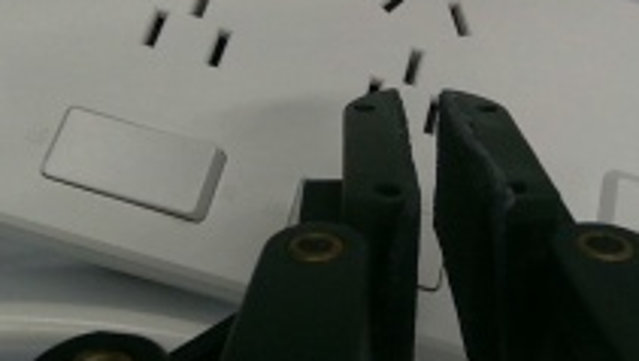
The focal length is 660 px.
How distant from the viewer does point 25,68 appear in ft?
0.407

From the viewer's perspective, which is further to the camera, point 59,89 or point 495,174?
point 59,89

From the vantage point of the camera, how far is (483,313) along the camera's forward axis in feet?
0.265

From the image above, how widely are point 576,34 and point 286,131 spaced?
0.067 meters

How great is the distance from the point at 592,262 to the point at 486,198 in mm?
14

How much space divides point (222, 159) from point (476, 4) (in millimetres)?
63

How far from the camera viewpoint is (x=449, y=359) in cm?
10.4

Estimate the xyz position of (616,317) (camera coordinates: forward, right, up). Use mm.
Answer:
(61, 28, -13)

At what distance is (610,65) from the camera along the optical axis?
5.37 inches

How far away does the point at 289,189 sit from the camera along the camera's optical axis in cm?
12.2

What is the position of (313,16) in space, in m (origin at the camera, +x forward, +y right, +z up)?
(0.133, -0.001, 0.033)

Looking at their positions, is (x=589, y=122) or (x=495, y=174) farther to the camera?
(x=589, y=122)

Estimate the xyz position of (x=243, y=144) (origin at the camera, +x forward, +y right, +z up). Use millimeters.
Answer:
(124, -14, 7)

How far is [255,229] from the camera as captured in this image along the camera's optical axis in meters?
0.120

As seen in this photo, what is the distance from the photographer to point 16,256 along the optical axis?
0.139 metres

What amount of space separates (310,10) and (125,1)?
0.036 meters

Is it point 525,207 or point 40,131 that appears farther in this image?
point 40,131

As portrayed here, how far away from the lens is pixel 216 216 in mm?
120

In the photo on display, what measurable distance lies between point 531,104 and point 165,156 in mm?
73

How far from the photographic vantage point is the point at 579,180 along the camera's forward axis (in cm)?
12.8

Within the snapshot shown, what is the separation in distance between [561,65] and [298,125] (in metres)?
0.058
